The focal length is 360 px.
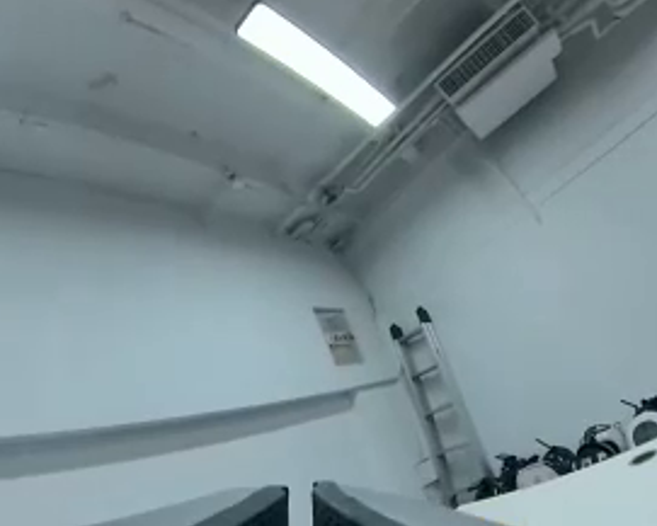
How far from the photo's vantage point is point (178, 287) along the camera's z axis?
227.2 cm

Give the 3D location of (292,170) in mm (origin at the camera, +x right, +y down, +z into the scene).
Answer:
(-322, -842, 3292)

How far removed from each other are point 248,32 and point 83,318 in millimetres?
1713

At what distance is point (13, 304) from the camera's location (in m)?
1.432

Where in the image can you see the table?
[614, 524]

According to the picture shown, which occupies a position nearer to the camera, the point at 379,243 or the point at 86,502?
the point at 86,502

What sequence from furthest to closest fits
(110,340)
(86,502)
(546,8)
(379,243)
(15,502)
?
(379,243)
(546,8)
(110,340)
(86,502)
(15,502)

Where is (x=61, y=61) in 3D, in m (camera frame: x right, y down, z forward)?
(-1.522, -1.229, 1.709)

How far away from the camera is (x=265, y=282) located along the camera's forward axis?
2.939 metres

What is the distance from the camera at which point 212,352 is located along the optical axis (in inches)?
84.67

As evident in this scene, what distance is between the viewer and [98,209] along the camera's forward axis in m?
2.175

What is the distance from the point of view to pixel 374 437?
283.8 centimetres

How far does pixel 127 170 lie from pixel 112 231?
1.537ft

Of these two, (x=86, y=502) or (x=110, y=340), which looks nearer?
(x=86, y=502)

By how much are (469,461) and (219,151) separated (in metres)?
3.391

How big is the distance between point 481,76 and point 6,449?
3770 mm

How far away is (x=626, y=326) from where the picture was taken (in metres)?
2.383

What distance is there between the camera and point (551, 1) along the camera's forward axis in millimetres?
2527
